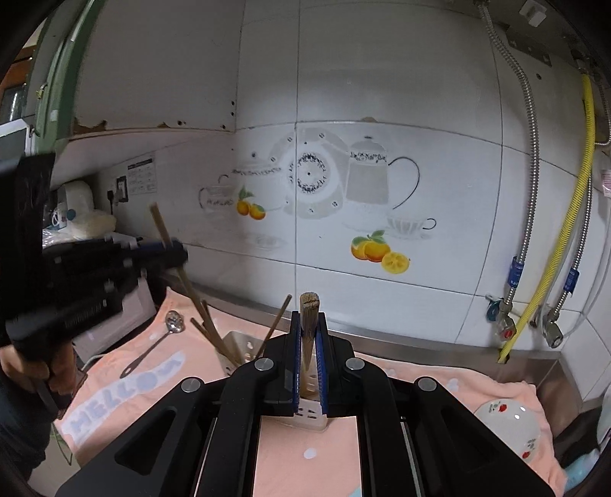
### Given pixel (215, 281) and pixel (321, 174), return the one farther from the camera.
pixel (215, 281)

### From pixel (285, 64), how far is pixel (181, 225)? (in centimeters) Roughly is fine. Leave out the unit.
43

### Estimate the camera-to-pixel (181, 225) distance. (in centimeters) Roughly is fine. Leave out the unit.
52

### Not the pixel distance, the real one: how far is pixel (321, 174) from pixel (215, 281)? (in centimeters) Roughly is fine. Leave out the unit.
36

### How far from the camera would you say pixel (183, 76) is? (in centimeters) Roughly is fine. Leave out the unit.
23

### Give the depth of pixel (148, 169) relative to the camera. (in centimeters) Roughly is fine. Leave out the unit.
50

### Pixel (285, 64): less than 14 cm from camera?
Nope

